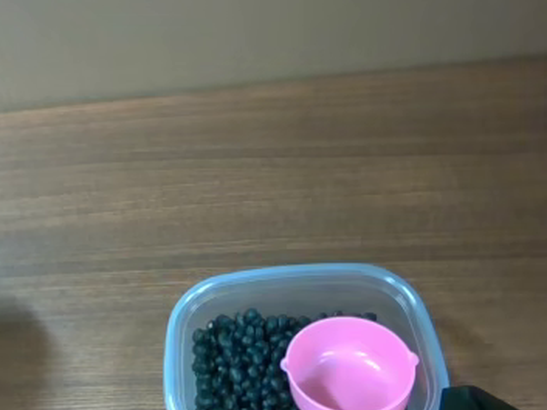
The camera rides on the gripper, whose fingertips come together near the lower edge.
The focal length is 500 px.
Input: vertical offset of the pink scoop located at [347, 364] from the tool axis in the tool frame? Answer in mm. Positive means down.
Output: 147
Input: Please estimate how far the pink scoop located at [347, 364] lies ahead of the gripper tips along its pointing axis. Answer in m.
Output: 0.188
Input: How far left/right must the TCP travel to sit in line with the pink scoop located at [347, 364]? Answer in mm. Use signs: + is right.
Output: 90
